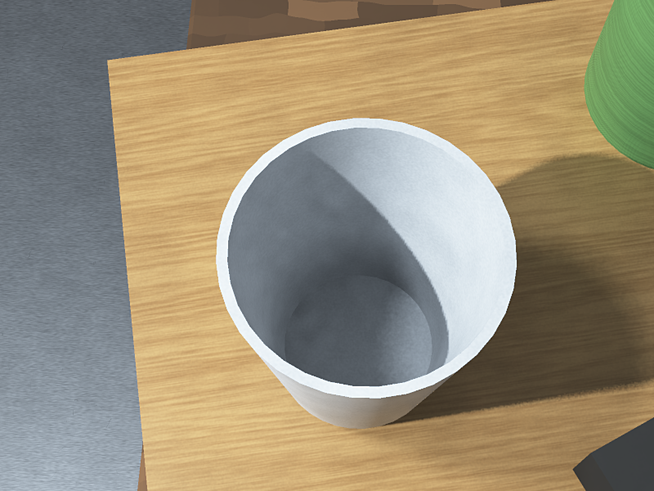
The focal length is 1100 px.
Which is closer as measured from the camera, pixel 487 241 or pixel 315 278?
pixel 487 241

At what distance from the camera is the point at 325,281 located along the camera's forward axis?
38.5 cm

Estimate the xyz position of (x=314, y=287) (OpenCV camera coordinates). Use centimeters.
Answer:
(-0.4, 1.5, 38.3)

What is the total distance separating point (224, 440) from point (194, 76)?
0.140 metres

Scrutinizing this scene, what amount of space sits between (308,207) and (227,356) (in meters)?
0.071

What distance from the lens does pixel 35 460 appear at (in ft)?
3.736

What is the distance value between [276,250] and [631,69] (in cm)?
13.5

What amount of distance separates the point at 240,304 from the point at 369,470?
0.316 ft

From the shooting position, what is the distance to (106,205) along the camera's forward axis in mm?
1245

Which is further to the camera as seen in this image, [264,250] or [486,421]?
[486,421]

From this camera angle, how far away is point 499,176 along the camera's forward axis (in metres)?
0.405

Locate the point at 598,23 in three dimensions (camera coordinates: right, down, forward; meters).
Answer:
(0.105, -0.086, 0.429)

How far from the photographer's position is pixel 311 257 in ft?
1.198

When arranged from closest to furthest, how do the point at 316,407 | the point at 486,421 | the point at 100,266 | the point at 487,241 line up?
the point at 487,241 → the point at 316,407 → the point at 486,421 → the point at 100,266

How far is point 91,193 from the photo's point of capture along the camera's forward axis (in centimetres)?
125.1

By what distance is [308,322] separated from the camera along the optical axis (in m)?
0.380

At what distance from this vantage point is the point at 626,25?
0.362m
